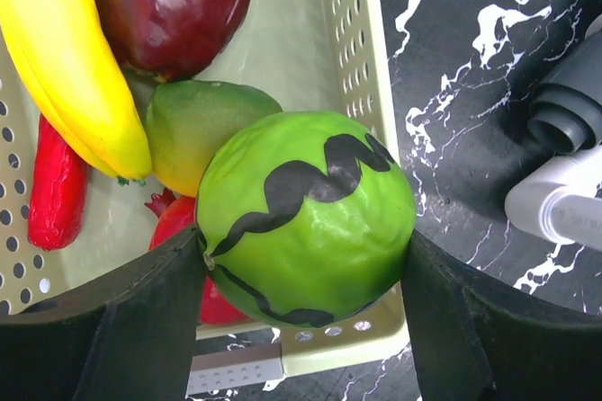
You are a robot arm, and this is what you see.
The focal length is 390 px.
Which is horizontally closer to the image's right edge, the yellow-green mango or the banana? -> The yellow-green mango
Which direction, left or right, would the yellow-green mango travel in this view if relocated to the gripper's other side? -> Right
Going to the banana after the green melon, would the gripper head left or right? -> Left
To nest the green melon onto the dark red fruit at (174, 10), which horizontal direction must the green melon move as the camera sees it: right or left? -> Left
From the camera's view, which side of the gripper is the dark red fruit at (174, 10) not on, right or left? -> Right
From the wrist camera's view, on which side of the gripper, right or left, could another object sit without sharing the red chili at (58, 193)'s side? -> Right
